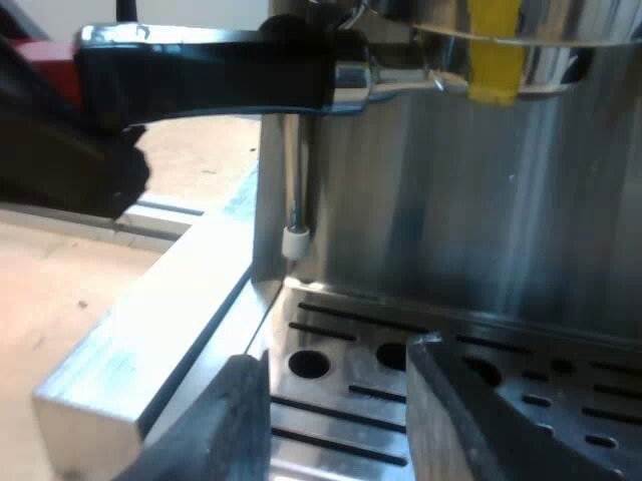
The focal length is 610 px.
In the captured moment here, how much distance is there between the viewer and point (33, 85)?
6.35 inches

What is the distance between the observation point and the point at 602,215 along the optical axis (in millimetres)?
272

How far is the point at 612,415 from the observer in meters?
0.259

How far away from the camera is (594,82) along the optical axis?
24.8 centimetres

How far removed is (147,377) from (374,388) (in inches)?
3.92

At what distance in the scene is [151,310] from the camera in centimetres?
31.1

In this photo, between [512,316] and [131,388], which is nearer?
[131,388]

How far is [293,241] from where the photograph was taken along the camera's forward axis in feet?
0.988

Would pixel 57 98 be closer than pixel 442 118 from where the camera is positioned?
Yes

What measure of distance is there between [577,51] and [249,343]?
7.20 inches

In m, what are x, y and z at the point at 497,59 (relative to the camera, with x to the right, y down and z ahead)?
(0.048, -0.055, 0.178)

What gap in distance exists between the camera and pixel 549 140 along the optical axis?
0.861 feet

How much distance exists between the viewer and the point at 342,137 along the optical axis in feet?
0.929

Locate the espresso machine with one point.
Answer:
(451,200)

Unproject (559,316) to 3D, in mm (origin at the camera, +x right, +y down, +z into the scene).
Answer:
(111, 31, 300)

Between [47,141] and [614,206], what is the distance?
22.5 centimetres

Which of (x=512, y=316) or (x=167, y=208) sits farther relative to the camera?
(x=167, y=208)

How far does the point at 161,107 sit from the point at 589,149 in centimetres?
17.9
